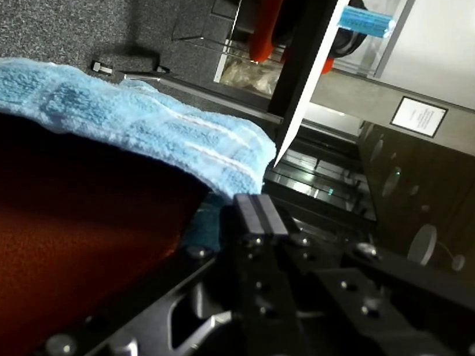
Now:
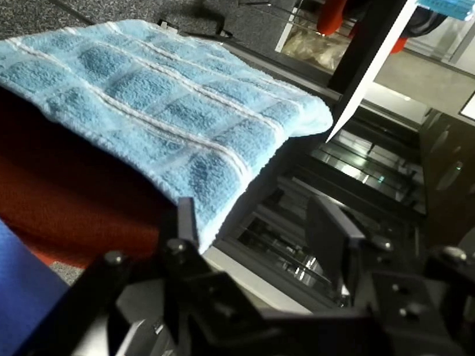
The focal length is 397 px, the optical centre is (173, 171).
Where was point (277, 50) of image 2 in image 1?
[216, 81]
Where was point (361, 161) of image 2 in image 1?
[309, 177]
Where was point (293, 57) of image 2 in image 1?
[232, 85]
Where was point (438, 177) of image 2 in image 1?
[381, 184]
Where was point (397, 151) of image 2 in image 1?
[341, 163]
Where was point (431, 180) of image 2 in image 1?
[376, 188]
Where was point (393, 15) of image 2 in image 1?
[318, 37]
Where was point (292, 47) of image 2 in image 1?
[229, 76]
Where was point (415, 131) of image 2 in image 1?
[353, 143]
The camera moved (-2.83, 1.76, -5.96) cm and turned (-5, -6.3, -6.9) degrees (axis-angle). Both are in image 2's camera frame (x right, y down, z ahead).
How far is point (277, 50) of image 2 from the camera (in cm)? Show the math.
In image 1: (216, 81)
Lens distortion: small
With the camera's turn undone = (216, 81) rotated by (5, 6.3, 6.9) degrees = (276, 50)
Parallax in x = 276 - 277 = -1 px, too small to triangulate
Estimated depth ≈ 286.8 cm
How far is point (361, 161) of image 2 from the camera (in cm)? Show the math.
In image 1: (309, 177)
Lens distortion: small
With the camera's turn undone = (309, 177) rotated by (5, 6.3, 6.9) degrees = (360, 162)
Parallax in x = 360 - 361 = -1 px, too small to triangulate
Estimated depth ≈ 677.4 cm
